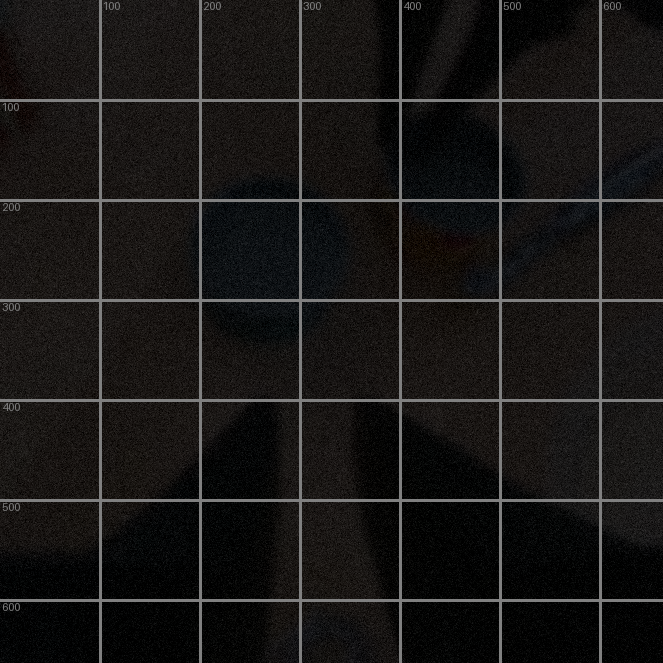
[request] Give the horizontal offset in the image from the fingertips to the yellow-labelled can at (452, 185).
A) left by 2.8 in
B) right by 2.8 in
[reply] B
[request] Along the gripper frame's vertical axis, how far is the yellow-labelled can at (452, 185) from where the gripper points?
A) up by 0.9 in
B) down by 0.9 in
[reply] A
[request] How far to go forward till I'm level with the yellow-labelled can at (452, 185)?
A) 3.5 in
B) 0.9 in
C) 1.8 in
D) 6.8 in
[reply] D
